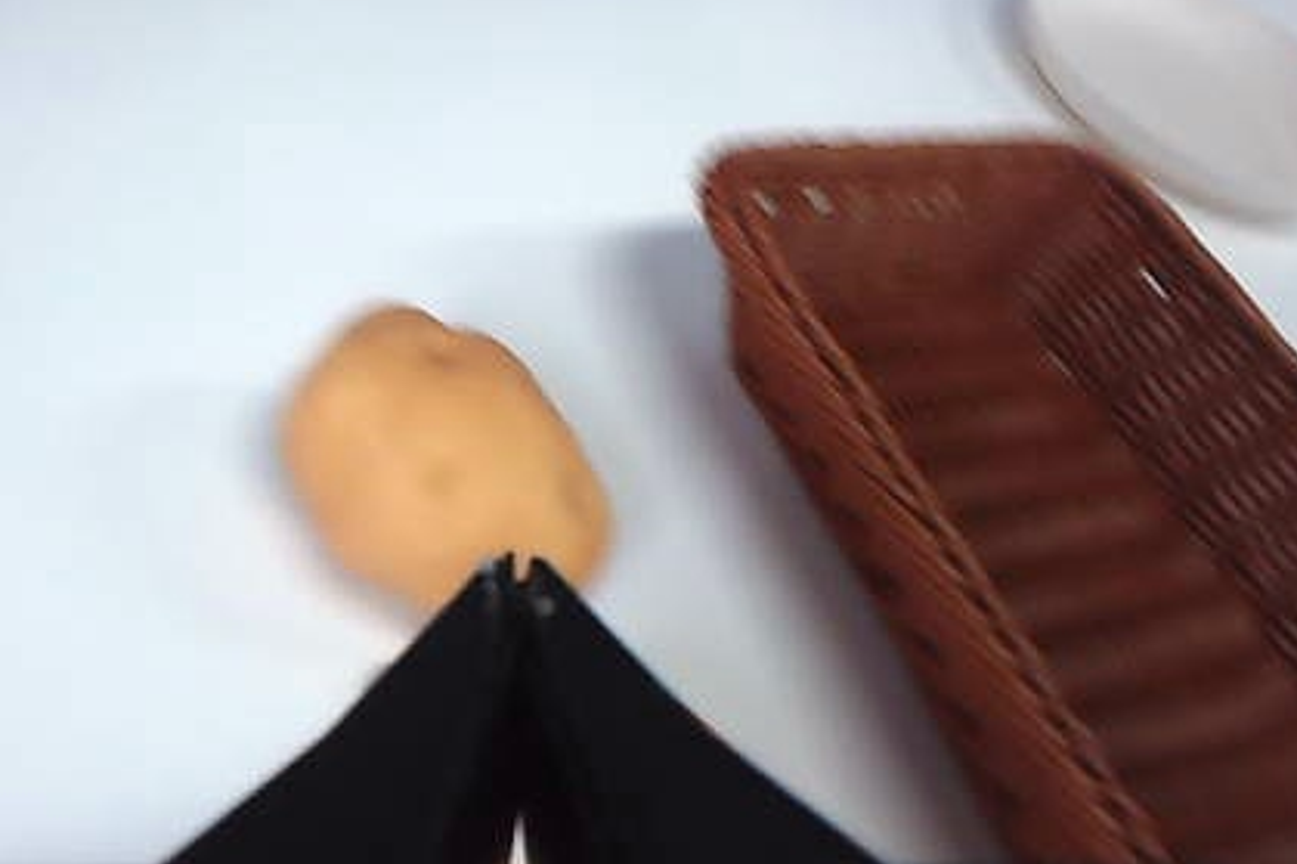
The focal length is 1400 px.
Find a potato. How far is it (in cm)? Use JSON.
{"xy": [438, 459], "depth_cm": 32.4}
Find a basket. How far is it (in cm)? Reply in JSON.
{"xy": [1109, 478], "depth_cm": 44.9}
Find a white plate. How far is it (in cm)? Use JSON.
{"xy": [1196, 75], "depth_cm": 71.8}
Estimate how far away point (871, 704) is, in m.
0.388
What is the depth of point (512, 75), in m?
0.536
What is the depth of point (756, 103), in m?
0.579
